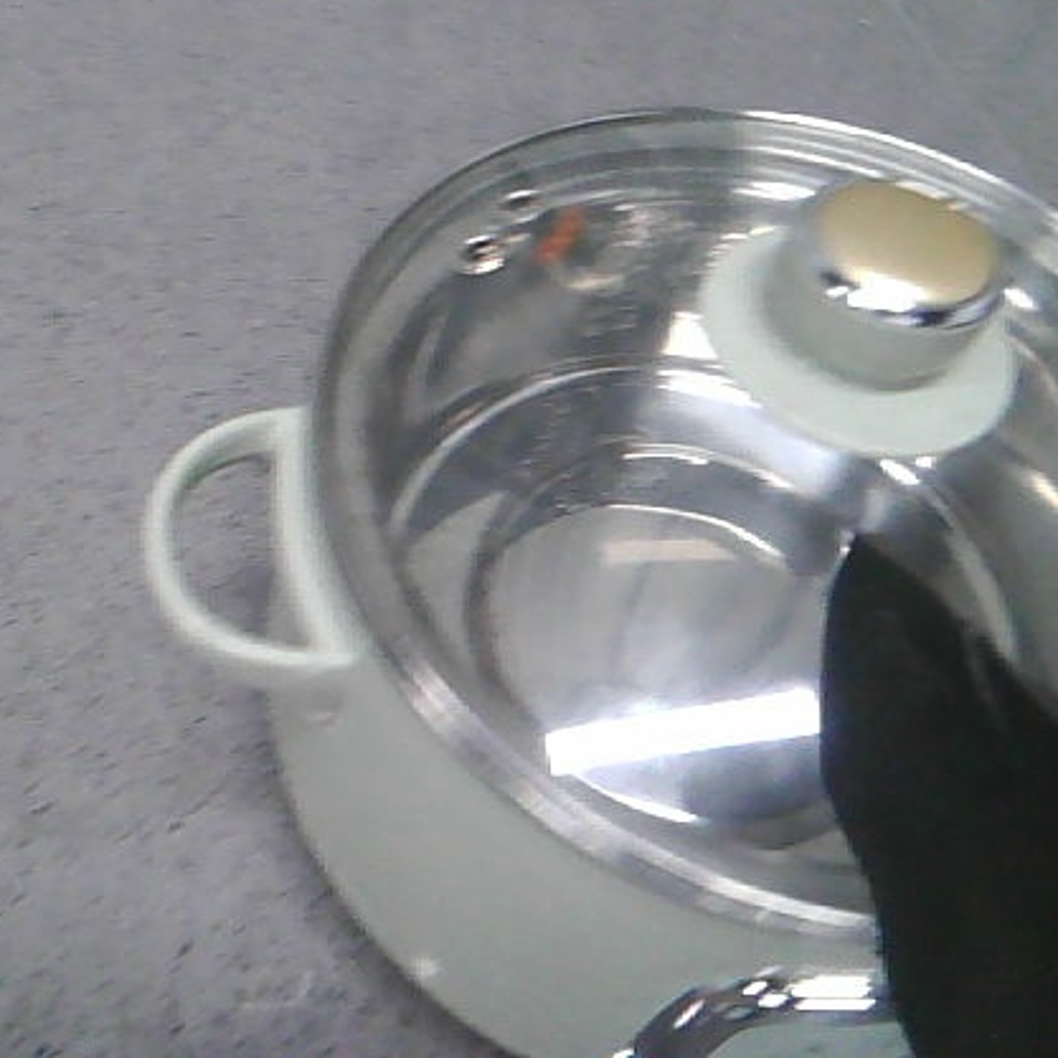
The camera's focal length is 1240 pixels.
Q1. Jaw opening for the silver knob at [881, 282], in centimetres?
A1. 4.2

Q2. From the camera, how far is the silver knob at [881, 282], in centimetres?
A2. 25.2

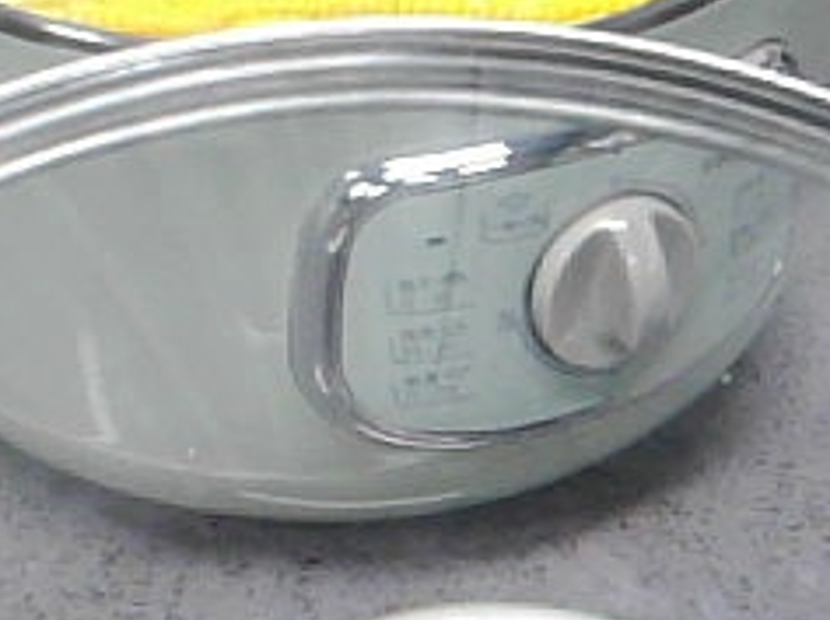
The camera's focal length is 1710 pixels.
Q3. From the camera, how far is the silver knob at [611, 285], in centimetres?
A3. 34.6

